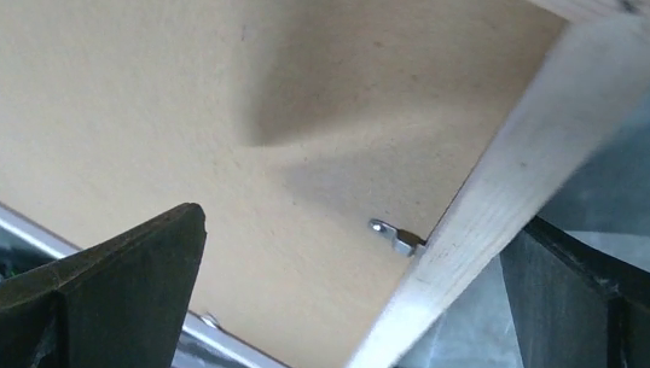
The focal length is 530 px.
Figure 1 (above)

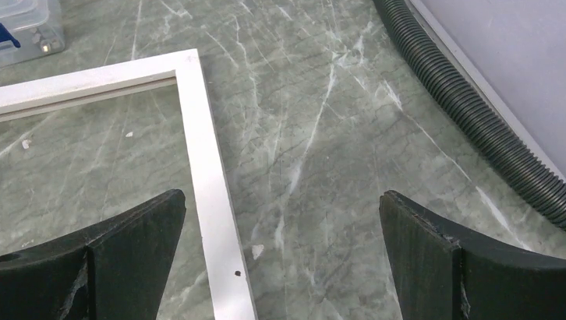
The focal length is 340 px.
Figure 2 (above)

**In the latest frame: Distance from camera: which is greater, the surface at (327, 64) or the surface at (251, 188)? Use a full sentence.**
Between the surface at (327, 64) and the surface at (251, 188), the one lying at greater depth is the surface at (327, 64).

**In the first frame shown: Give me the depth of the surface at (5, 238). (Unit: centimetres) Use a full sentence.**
The camera sees the surface at (5, 238) at a depth of 52.5 cm.

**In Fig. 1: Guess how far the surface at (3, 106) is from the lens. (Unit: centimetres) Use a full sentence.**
The camera is separated from the surface at (3, 106) by 23.6 cm.

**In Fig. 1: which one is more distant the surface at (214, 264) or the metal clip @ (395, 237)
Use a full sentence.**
Comparing the surface at (214, 264) with the metal clip @ (395, 237), the object at greater depth is the surface at (214, 264).

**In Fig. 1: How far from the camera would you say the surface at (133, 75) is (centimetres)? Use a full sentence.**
Along the camera's viewing axis, the surface at (133, 75) is 16.7 cm out.

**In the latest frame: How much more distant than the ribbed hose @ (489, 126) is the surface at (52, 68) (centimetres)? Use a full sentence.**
The distance from the camera to the surface at (52, 68) exceeds that to the ribbed hose @ (489, 126) by 6.7 cm.

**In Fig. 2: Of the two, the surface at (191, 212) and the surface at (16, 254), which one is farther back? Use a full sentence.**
Depth comparison of the surface at (191, 212) and the surface at (16, 254): the farther is the surface at (191, 212).

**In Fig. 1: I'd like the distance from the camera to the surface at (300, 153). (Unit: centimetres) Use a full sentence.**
By my estimate, the surface at (300, 153) is 15.4 cm from the camera.

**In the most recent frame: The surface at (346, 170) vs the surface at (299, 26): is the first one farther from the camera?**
No.

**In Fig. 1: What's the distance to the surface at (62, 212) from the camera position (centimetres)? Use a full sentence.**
The surface at (62, 212) has a depth from the camera of 30.7 cm.

